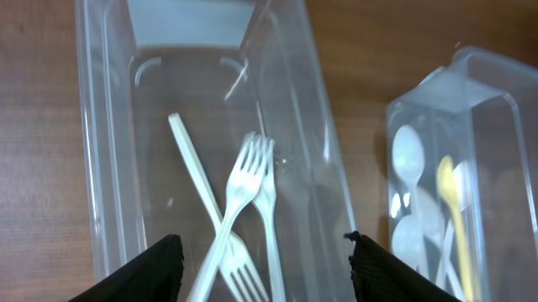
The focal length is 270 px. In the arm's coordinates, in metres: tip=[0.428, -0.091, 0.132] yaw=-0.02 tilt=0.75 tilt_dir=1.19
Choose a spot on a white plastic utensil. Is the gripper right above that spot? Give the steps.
White plastic utensil: at (236, 265)
Spot straight below the gripper: (214, 229)
Gap right in the image ≈ 0.020 m
Gap up in the image ≈ -0.030 m
Image right, in the arm's axes = (cos(yaw), sin(yaw)) = (cos(-0.02), sin(-0.02)) = (1.000, -0.020)
Image up, in the arm's axes = (-sin(yaw), cos(yaw)) = (0.020, 1.000)
Move = gap right × image right + gap up × image up = 0.020 × (1.000, -0.020) + (-0.030) × (0.020, 1.000) = (0.019, -0.030) m
Goal = tip + move = (0.428, -0.091) + (0.019, -0.030) = (0.447, -0.121) m
Distance to move = √(0.019² + (-0.030)²) = 0.036 m
Lined up (within 0.02 m)? 0.036 ≥ 0.02, so no
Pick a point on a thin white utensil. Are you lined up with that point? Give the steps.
Thin white utensil: at (264, 201)
Spot straight below the gripper: (214, 229)
Gap right in the image ≈ 0.043 m
Gap up in the image ≈ 0.024 m
Image right, in the arm's axes = (cos(yaw), sin(yaw)) = (cos(-0.02), sin(-0.02)) = (1.000, -0.020)
Image up, in the arm's axes = (-sin(yaw), cos(yaw)) = (0.020, 1.000)
Move = gap right × image right + gap up × image up = 0.043 × (1.000, -0.020) + 0.024 × (0.020, 1.000) = (0.043, 0.023) m
Goal = tip + move = (0.428, -0.091) + (0.043, 0.023) = (0.471, -0.068) m
Distance to move = √(0.043² + 0.023²) = 0.049 m
Lined up (within 0.02 m)? 0.049 ≥ 0.02, so no
